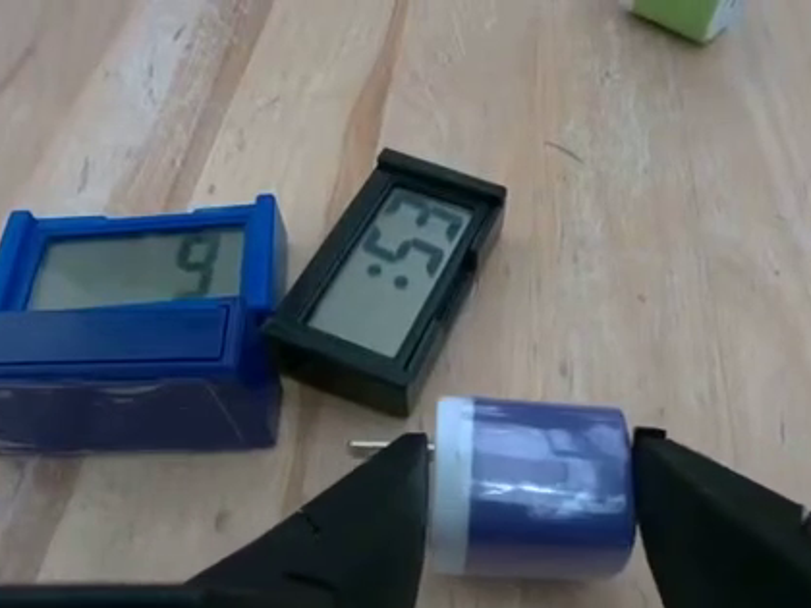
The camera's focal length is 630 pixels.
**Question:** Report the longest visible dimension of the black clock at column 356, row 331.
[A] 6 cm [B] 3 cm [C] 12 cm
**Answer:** [A]

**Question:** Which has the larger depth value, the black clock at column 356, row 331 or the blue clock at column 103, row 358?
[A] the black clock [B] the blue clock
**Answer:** [A]

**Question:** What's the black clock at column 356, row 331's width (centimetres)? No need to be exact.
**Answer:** 4 cm.

